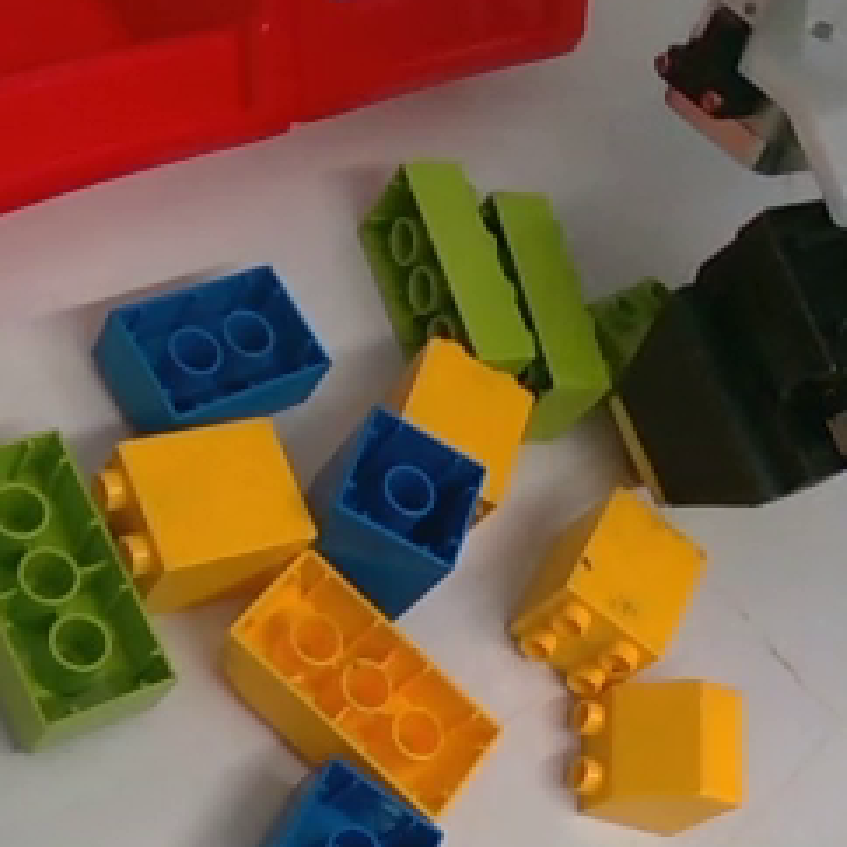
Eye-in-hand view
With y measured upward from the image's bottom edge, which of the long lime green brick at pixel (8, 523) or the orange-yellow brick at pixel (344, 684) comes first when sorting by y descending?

the long lime green brick

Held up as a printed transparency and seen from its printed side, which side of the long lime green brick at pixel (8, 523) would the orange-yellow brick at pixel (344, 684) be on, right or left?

right

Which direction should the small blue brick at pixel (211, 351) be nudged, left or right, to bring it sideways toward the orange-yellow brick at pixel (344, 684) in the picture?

right

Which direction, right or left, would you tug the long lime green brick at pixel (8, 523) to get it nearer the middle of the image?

right

